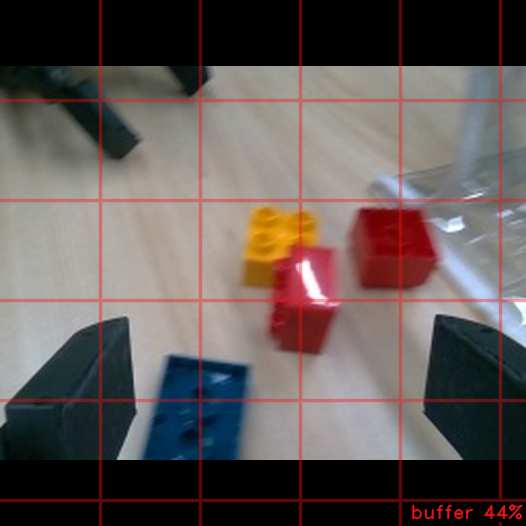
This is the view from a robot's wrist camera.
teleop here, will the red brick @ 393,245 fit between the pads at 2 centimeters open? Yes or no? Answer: No.
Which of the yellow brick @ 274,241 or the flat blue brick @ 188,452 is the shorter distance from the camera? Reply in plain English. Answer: In the comparison between the yellow brick @ 274,241 and the flat blue brick @ 188,452, the closer to the camera is the flat blue brick.
